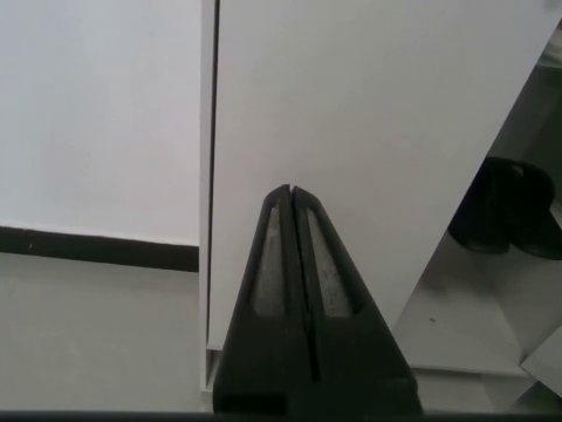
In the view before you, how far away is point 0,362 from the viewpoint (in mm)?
600

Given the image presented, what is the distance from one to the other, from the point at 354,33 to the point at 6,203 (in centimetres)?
71.8

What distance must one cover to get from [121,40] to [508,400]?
80.3 cm

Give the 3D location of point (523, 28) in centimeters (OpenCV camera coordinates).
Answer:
(17.0, -12.8, 27.9)

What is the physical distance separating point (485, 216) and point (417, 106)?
0.799 ft

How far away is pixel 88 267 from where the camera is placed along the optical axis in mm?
765

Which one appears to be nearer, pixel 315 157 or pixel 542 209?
pixel 315 157

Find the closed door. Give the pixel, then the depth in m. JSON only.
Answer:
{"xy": [356, 152], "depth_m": 0.335}

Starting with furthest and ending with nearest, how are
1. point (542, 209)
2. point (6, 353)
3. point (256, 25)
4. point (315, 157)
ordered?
1. point (6, 353)
2. point (542, 209)
3. point (315, 157)
4. point (256, 25)

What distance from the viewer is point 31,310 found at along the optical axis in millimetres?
676

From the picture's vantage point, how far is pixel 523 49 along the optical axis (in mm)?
287

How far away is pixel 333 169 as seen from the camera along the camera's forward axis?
0.344 metres

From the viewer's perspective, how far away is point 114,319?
690 mm

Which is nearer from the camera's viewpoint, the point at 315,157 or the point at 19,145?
the point at 315,157

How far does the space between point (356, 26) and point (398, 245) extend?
0.737 ft

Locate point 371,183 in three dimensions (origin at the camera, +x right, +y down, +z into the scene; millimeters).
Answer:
(82, -25, 355)

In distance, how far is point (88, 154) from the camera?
2.078ft

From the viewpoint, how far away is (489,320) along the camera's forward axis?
2.108ft
